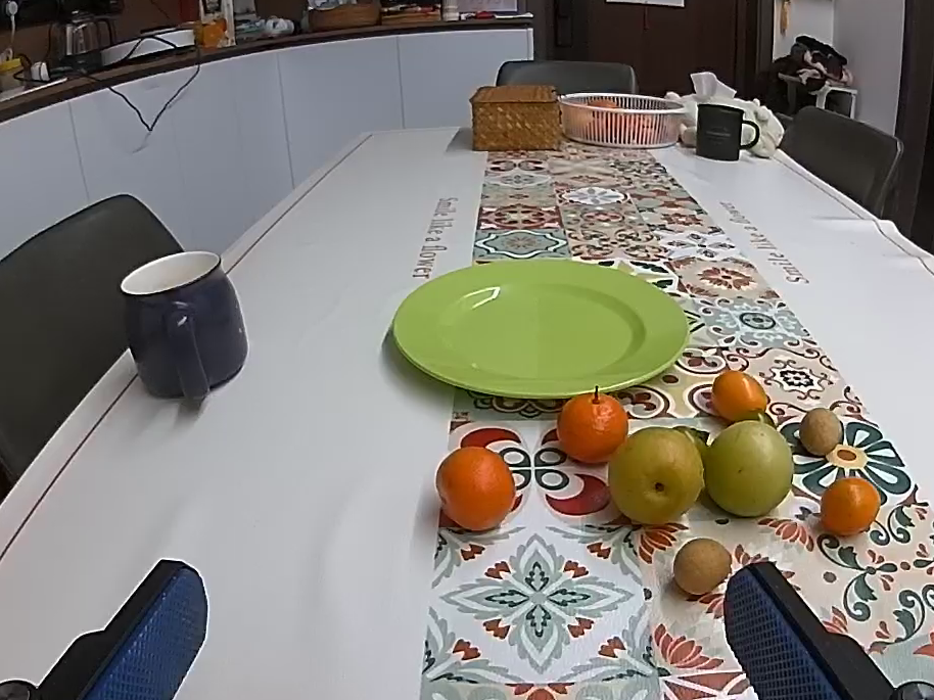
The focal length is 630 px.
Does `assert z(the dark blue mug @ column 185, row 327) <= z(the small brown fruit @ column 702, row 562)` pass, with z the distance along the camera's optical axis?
No.
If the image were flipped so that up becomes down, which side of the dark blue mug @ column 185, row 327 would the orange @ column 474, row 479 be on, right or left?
Right.
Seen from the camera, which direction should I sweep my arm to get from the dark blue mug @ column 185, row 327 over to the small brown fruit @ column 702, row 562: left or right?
Right.
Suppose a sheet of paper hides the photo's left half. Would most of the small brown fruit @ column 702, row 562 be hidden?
No.
